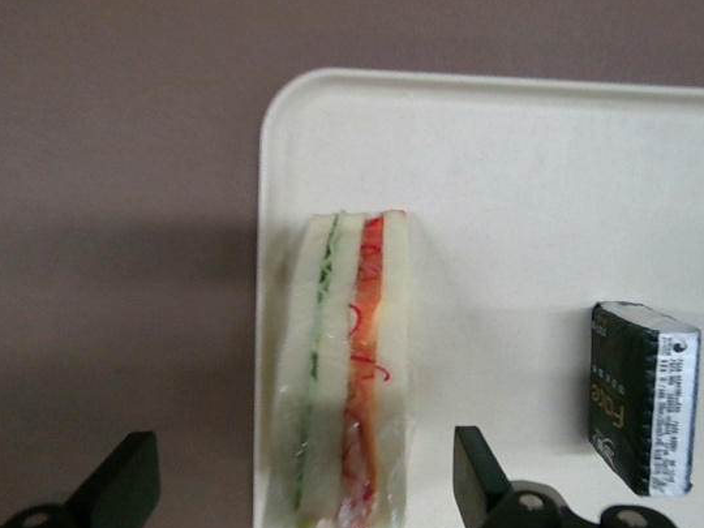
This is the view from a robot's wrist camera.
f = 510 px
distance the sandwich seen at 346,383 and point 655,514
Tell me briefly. Close to 9.8 cm.
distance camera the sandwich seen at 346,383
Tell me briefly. 17.1 cm, roughly.
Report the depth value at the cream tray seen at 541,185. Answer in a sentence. Its depth is about 24.2 cm.
